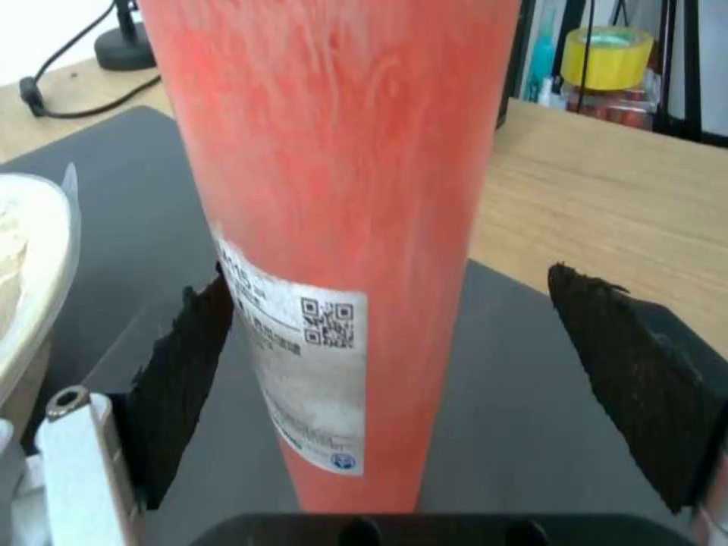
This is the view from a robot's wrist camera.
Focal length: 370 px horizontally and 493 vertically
Input: depth from camera for the spot at pixel 569,232
Use a full sentence.
Output: The depth of the spot at pixel 569,232 is 290 millimetres.
Input: Could you check which is nearer to the camera, the spot at pixel 422,293 or the spot at pixel 274,49? Use a full sentence.
Output: When the spot at pixel 422,293 and the spot at pixel 274,49 are compared by distance to the camera, the closer is the spot at pixel 274,49.
Input: Depth of the red cup at 334,189 from the viewer? Use a full sentence.
Output: The red cup at 334,189 sits 59 millimetres from the camera.
Input: From the camera's point of view, is the spot at pixel 556,472 more than 90 millimetres away?
Output: yes
Input: depth of the spot at pixel 241,475
Use a full sentence.
Output: From the viewpoint of this photo, the spot at pixel 241,475 is 183 millimetres away.
